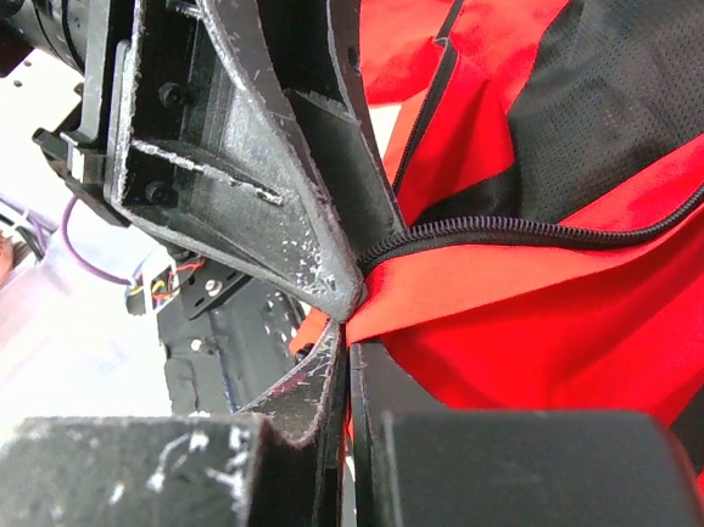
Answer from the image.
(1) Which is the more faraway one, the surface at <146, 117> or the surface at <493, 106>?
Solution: the surface at <493, 106>
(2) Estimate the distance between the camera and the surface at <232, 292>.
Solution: 38.9 cm
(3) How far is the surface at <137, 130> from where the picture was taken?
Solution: 13.7 cm
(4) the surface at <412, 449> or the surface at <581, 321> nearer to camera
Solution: the surface at <412, 449>
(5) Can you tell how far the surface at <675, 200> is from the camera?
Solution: 15.5 cm
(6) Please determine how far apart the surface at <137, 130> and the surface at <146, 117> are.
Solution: 0.5 cm
